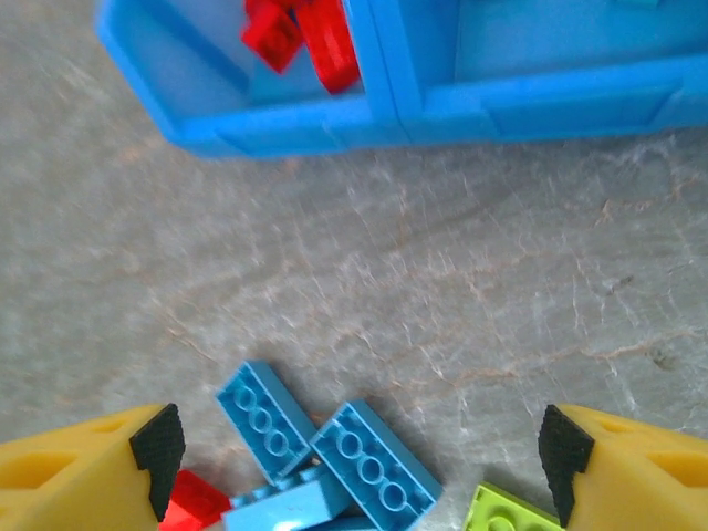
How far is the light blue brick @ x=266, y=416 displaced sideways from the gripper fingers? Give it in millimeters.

Close to 55 mm left.

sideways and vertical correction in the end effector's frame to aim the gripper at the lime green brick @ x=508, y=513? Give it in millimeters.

The gripper should go 70 mm right and 121 mm down.

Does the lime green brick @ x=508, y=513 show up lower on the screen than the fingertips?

Yes.

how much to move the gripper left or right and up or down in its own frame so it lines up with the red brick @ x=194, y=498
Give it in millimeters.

To center the red brick @ x=194, y=498 on the tool axis, the gripper moves 100 mm left and 169 mm down.

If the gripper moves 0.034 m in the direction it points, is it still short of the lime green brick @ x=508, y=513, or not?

Yes.

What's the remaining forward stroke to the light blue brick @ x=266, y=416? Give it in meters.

Around 0.119 m to go.

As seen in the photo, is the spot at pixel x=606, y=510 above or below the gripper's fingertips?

In the photo, the spot at pixel x=606, y=510 is below the gripper's fingertips.

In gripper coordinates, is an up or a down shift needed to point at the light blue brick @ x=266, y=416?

For pointing at the light blue brick @ x=266, y=416, the required vertical shift in the end effector's frame is down.

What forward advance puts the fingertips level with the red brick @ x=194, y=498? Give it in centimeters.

Roughly 10.1 cm.

